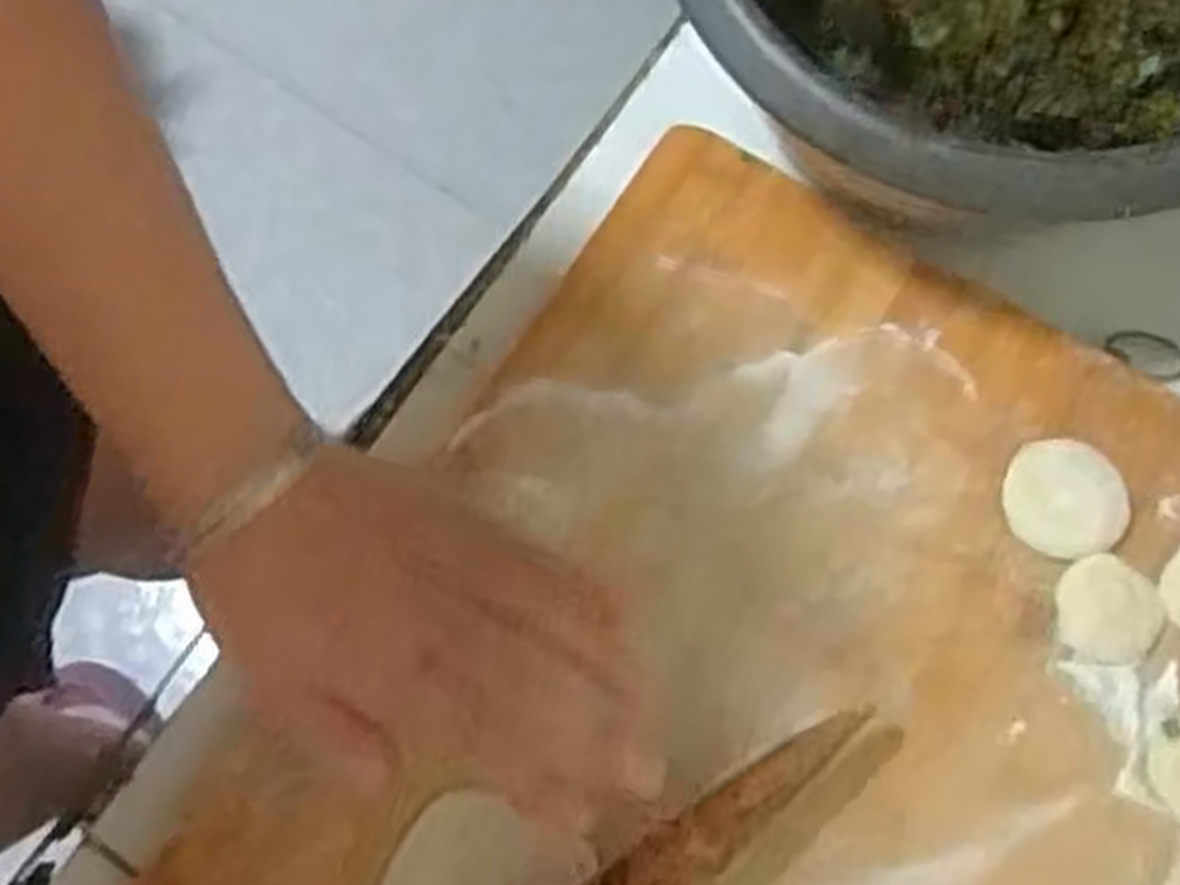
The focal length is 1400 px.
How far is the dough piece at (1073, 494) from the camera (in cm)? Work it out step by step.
Opposite edges: (1000, 501), (1130, 501)
Real size ≈ 4.6 cm
Apparent size = 1130 - 1000 = 130 px
Depth = focal length × real size / apparent size = 1400 × 4.6 / 130 = 49.5 cm
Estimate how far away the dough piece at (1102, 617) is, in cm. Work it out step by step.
Opposite edges: (1109, 553), (1109, 666)
Real size ≈ 3.9 cm
Apparent size = 666 - 553 = 113 px
Depth = focal length × real size / apparent size = 1400 × 3.9 / 113 = 48.3 cm
